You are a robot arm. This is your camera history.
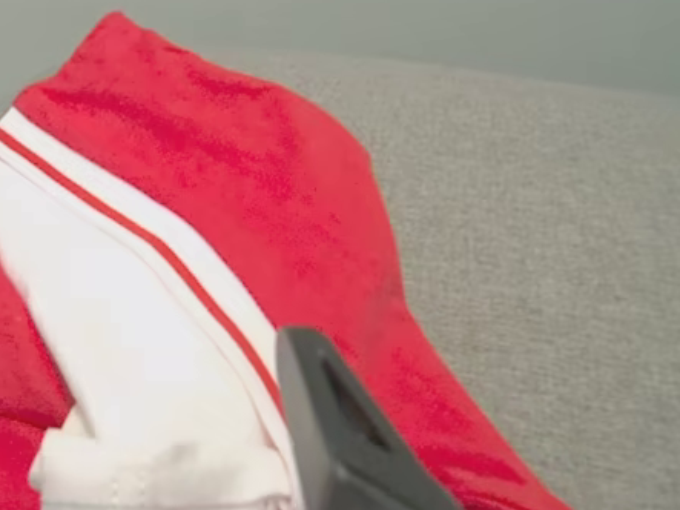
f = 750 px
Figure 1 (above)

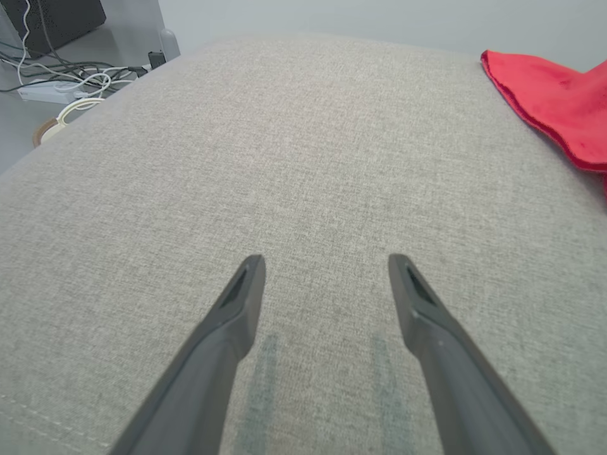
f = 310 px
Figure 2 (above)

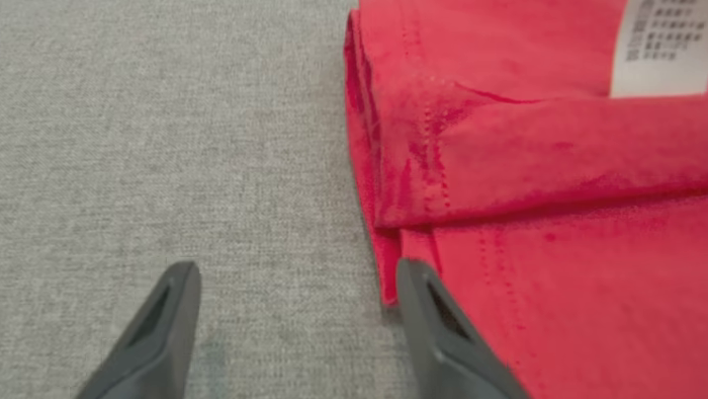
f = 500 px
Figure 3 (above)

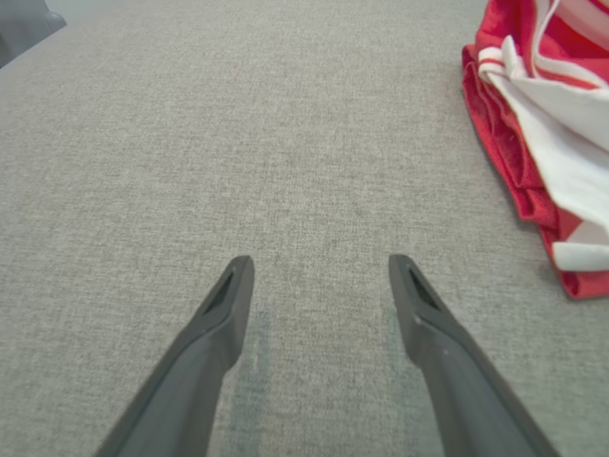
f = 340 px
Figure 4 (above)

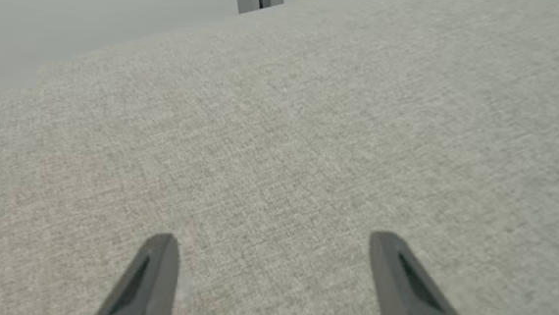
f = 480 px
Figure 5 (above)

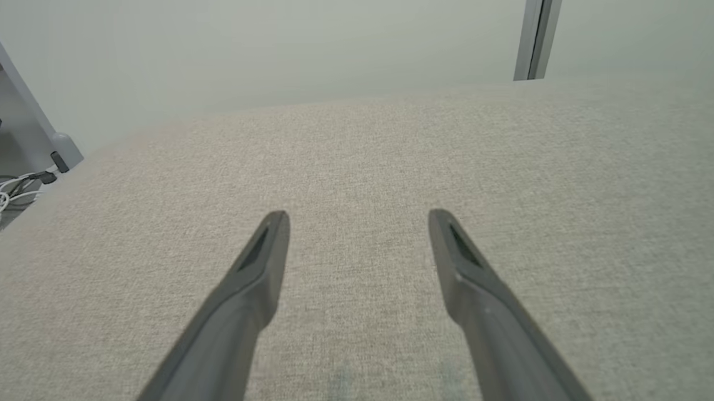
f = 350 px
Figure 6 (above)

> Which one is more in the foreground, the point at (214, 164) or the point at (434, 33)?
The point at (214, 164).
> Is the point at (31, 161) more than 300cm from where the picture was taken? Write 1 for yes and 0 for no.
0
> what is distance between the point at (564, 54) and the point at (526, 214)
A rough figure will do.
Roughly 61cm.
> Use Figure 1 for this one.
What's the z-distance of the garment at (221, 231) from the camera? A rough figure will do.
Roughly 20cm.
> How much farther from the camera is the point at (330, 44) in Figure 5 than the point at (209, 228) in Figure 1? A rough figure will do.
6cm.
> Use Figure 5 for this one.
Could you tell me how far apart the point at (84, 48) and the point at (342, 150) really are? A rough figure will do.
Roughly 48cm.
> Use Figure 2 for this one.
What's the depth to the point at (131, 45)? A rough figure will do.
Roughly 147cm.
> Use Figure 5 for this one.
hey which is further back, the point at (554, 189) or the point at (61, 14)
The point at (61, 14).
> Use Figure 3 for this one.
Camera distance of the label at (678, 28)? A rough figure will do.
Roughly 13cm.
